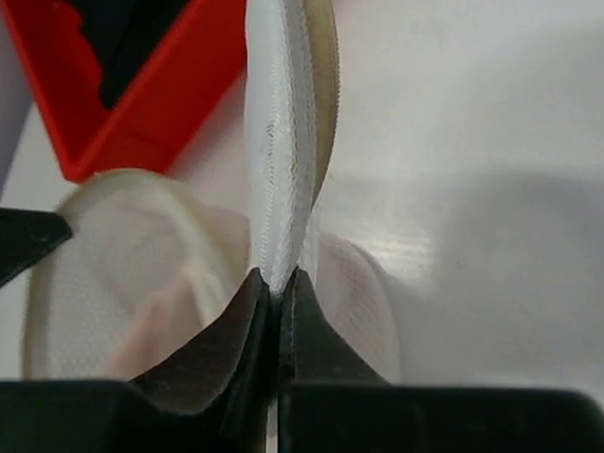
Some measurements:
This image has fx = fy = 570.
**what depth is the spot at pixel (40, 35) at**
Around 631 mm.

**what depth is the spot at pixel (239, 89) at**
Around 461 mm.

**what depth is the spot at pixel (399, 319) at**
Around 325 mm.

